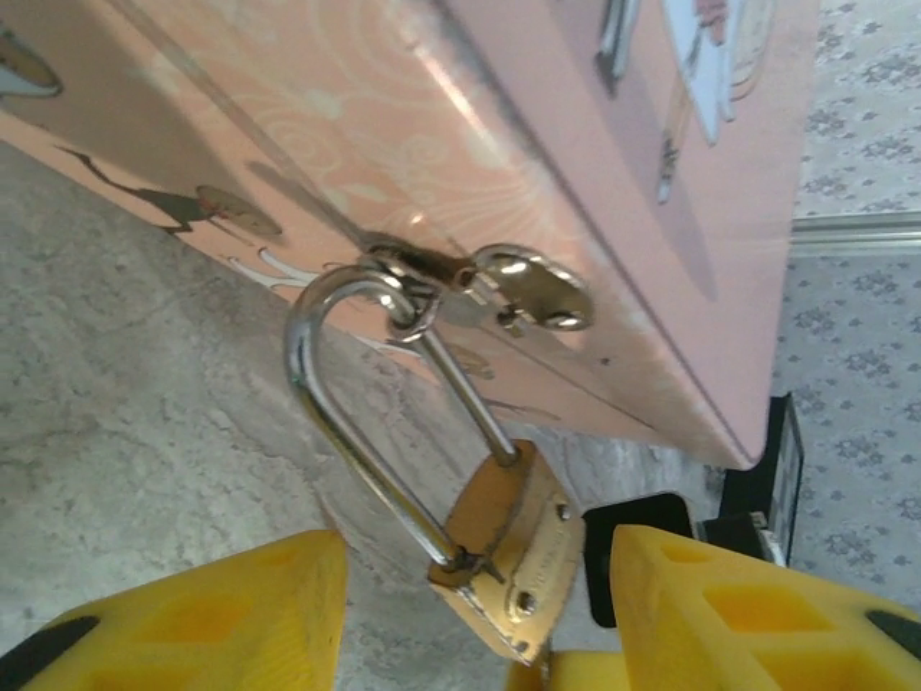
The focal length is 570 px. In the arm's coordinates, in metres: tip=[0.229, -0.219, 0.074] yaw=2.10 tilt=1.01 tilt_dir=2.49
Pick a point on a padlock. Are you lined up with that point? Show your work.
Padlock: pixel (507, 550)
Going straight down, the gripper lands at: (252, 484)
Offset right in the image ≈ 0.006 m
Offset up in the image ≈ 0.000 m
Image right, in the arm's axes = (cos(yaw), sin(yaw)) = (cos(2.10), sin(2.10)) = (-0.505, 0.863)
Image up, in the arm's axes = (-sin(yaw), cos(yaw)) = (-0.863, -0.505)
Move = offset right × image right + offset up × image up = 0.006 × (-0.505, 0.863) + 0.000 × (-0.863, -0.505) = (-0.003, 0.005) m
Goal = tip + move = (0.229, -0.219) + (-0.003, 0.005) = (0.226, -0.214) m
Distance to move = √((-0.003)² + 0.005²) = 0.006 m
Lined up (within 0.02 m)? 0.006 < 0.02, so yes
